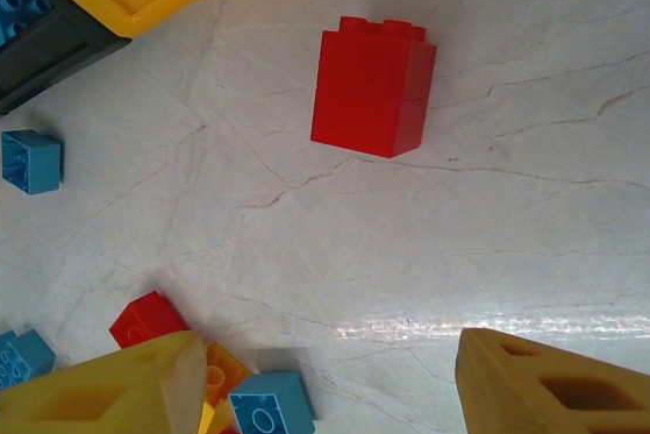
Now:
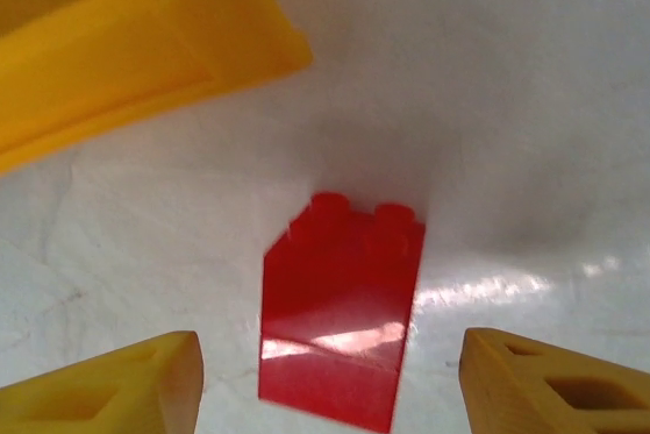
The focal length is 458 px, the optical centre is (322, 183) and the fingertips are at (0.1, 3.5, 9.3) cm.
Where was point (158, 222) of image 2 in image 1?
[263, 64]
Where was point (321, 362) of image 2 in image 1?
[352, 103]
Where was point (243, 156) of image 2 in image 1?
[322, 9]
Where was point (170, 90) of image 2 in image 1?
out of view
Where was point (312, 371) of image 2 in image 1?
[345, 112]
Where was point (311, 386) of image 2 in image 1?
[343, 125]
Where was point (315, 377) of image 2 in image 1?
[347, 117]
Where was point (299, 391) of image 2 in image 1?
[336, 129]
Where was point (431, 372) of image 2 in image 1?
[436, 167]
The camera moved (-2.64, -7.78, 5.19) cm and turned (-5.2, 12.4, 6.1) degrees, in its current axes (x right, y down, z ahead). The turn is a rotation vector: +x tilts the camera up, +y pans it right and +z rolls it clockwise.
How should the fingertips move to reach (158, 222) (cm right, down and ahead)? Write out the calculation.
Same point in image 1: (263, 64)
Lens distortion: small
Without the rotation = (263, 64) rotated by (5.2, -12.4, -6.1) degrees = (138, 23)
Shift in y = 23 − 222 = -199 px
Pixels from centre = 23 − 183 = -160 px
Depth = (focal length × move down − pixels from centre × move ahead) ÷ shift = (458 × (-7.78) − (-160) × 5.19) ÷ (-199) = (-3563.24 − (-830.4)) ÷ (-199) = -2732.84 ÷ (-199) = 13.7 cm
Right of the camera = (x − centre x) × depth ÷ focal length = (158 − 322) × 13.7 ÷ 458 = -4.9 cm
Down from the camera = (y − centre y) × depth ÷ focal length = (222 − 183) × 13.7 ÷ 458 = 1.2 cm
Offset = (right, down, depth) − fingertips = (-4.9, 1.2, 13.7) − (0.1, 3.5, 9.3) = (-5.0, -2.3, 4.4) cm
Between the fingers? no
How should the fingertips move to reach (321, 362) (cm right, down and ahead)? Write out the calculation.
Same point in image 1: (352, 103)
Lens distortion: small
Without the rotation = (352, 103) rotated by (5.2, -12.4, -6.1) degrees = (241, 61)
Shift in y = 61 − 362 = -301 px
Pixels from centre = 61 − 183 = -122 px
Depth = (focal length × move down − pixels from centre × move ahead) ÷ shift = (458 × (-7.78) − (-122) × 5.19) ÷ (-301) = (-3563.24 − (-633.18)) ÷ (-301) = -2930.06 ÷ (-301) = 9.7 cm
Right of the camera = (x − centre x) × depth ÷ focal length = (321 − 322) × 9.7 ÷ 458 = 0.0 cm
Down from the camera = (y − centre y) × depth ÷ focal length = (362 − 183) × 9.7 ÷ 458 = 3.8 cm
Offset = (right, down, depth) − fingertips = (0.0, 3.8, 9.7) − (0.1, 3.5, 9.3) = (-0.1, 0.3, 0.4) cm
Between the fingers? yes
